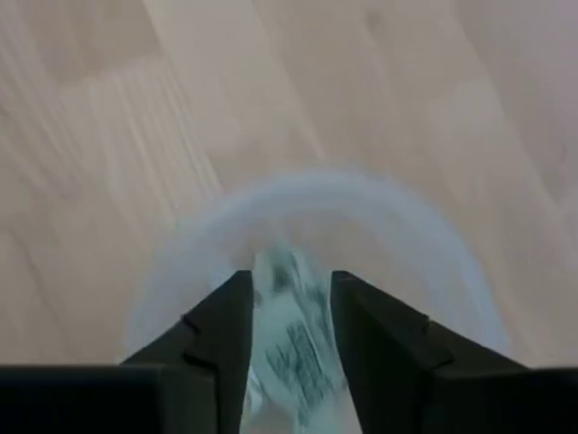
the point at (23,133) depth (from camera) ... 0.147 metres.
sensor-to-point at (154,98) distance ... 0.162 metres.
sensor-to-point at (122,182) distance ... 0.154 metres.
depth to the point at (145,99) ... 0.161 metres.
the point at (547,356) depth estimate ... 0.184 metres.
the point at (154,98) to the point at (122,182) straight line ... 0.039 metres.
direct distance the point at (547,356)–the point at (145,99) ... 0.210 metres.
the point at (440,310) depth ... 0.176 metres.
